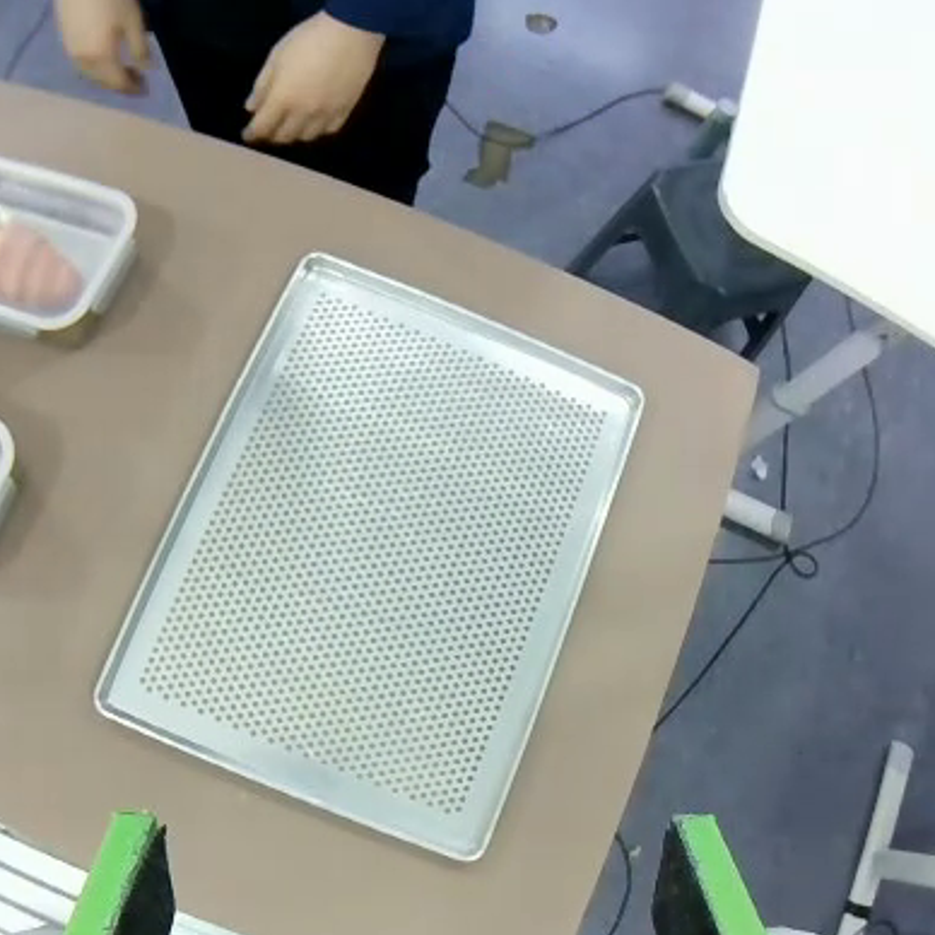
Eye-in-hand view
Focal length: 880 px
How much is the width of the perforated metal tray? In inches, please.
12.2
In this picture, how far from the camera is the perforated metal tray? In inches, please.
25.9
